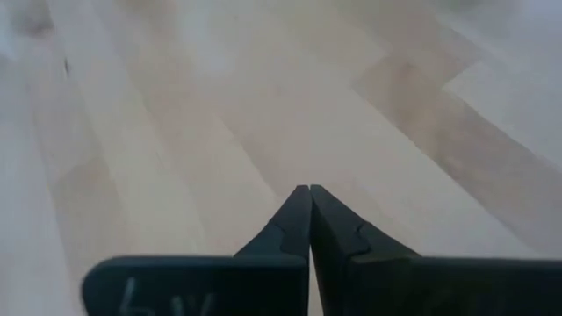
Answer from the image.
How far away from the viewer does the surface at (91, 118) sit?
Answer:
I'd say 0.250 meters.
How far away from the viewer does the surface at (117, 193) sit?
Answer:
I'd say 0.210 meters.
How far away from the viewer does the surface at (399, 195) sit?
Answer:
I'd say 0.173 meters.
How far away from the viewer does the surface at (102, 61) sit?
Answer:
I'd say 0.284 meters.
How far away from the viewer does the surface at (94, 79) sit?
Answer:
I'd say 0.273 meters.
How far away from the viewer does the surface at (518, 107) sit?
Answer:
I'd say 0.185 meters.
